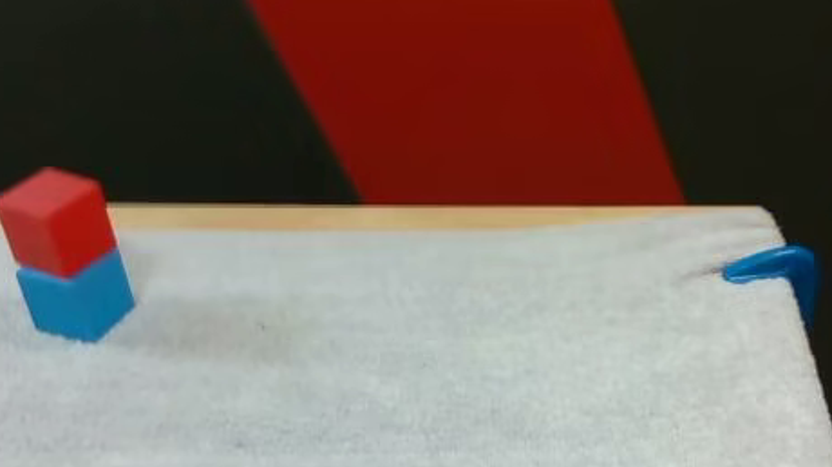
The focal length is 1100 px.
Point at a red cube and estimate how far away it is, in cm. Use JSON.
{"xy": [55, 219], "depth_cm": 57.5}
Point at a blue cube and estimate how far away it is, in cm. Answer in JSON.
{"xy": [78, 306], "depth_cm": 60.4}
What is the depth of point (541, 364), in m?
0.602
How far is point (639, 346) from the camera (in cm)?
61.4
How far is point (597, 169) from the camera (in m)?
1.017
